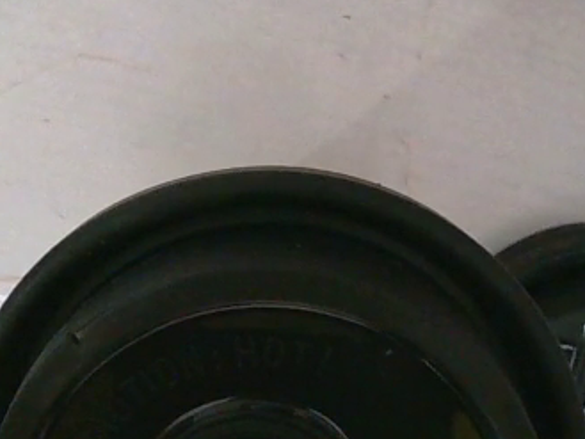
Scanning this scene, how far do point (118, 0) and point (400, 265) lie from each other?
0.135 metres

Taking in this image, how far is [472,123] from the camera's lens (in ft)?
0.661

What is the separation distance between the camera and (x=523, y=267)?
0.190 m

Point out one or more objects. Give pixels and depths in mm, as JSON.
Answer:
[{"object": "white counter", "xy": [52, 32], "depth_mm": 191}]

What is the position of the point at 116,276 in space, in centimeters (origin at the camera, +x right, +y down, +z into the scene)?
(-2.2, 0.7, 8.7)

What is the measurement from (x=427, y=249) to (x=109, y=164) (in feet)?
0.420

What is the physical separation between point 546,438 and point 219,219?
5.3cm

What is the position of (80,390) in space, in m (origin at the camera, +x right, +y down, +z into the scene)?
(-0.025, 0.020, 0.079)

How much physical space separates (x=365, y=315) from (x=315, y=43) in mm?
131

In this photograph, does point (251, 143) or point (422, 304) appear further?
point (251, 143)

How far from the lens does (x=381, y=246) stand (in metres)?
0.090

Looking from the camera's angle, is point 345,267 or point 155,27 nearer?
point 345,267

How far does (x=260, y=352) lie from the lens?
0.079 metres

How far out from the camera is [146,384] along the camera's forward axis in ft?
0.261

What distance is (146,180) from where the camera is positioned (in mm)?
199

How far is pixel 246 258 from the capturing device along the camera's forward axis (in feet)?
0.262

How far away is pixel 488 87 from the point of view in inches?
7.87
